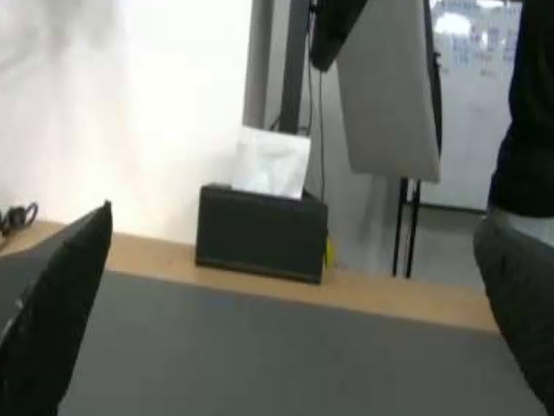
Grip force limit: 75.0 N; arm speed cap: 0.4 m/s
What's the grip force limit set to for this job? 75.0 N
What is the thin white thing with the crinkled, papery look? It's a tissue.
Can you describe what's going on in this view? A gripper's two dark fingers reach in from the left and right over a wooden table covered by a dark grey mat. A black tissue box with a white tissue sticking out stands near the back edge of the table. Behind it are a white wall, a dark upright pole and a whiteboard with faint writing.
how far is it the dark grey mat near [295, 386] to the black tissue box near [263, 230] 33.9 cm
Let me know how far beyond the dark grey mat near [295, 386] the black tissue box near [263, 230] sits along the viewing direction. 32.6 cm
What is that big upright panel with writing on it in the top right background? a whiteboard
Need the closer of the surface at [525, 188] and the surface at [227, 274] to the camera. The surface at [227, 274]
